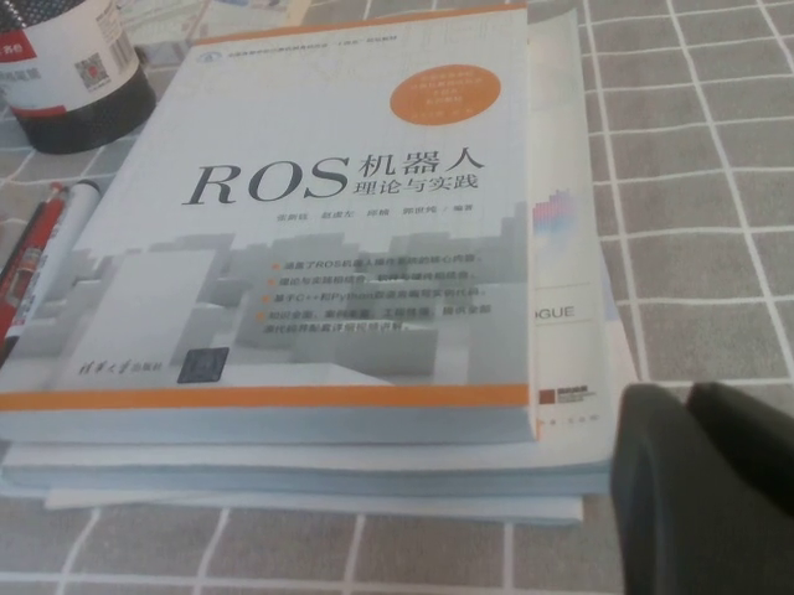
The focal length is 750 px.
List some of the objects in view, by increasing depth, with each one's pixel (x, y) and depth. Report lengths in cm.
white ROS book: [586, 357], 24.7 cm
white ROS book: [320, 234], 28.9 cm
black cylindrical container: [71, 74], 42.2 cm

